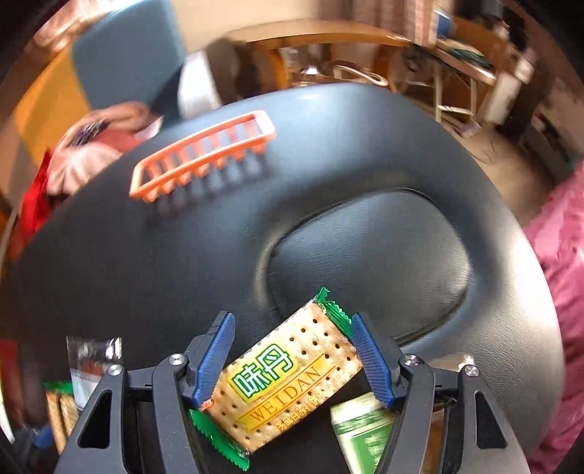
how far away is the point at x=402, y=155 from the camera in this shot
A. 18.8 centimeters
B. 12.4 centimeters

A

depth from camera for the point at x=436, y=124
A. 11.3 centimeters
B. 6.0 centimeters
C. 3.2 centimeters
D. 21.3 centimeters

D

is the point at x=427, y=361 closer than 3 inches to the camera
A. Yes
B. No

B

